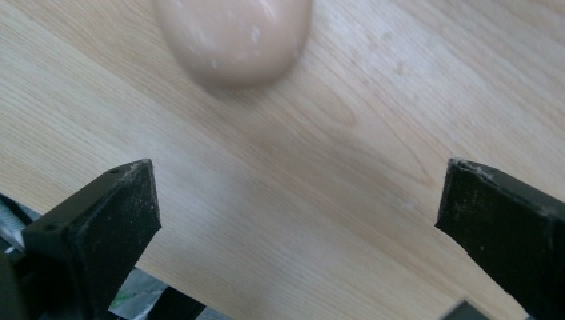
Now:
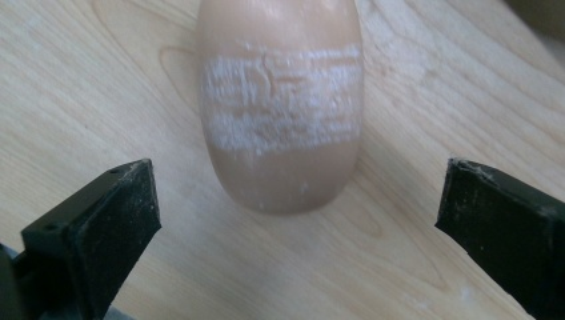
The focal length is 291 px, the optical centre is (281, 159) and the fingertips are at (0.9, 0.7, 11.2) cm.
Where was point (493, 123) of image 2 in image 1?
out of view
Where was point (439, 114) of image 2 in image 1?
out of view
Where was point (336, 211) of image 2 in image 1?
[302, 96]
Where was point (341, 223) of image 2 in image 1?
[309, 109]
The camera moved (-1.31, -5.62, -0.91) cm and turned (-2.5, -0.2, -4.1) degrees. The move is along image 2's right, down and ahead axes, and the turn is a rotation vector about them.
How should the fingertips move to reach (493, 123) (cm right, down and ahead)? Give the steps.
In image 1: out of view, so can't triangulate
Depth ~ 12.1 cm
Right of the camera = (x - centre x) * depth / focal length = (493 - 281) * 12.1 / 291 = 8.8 cm
Down from the camera = (y - centre y) * depth / focal length = (123 - 159) * 12.1 / 291 = -1.5 cm
From the fingertips = (right, down, depth) - fingertips = (8.8, -1.5, 12.1) - (0.9, 0.7, 11.2) = (7.9, -2.2, 0.9) cm
Between the fingers? no
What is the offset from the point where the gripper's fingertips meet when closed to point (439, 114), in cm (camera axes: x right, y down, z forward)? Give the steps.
In image 1: out of view, so can't triangulate
Depth ~ 12.0 cm
Right of the camera = (x - centre x) * depth / focal length = (439 - 281) * 12.0 / 291 = 6.5 cm
Down from the camera = (y - centre y) * depth / focal length = (114 - 159) * 12.0 / 291 = -1.9 cm
From the fingertips = (right, down, depth) - fingertips = (6.5, -1.9, 12.0) - (0.9, 0.7, 11.2) = (5.6, -2.6, 0.8) cm
Between the fingers? no
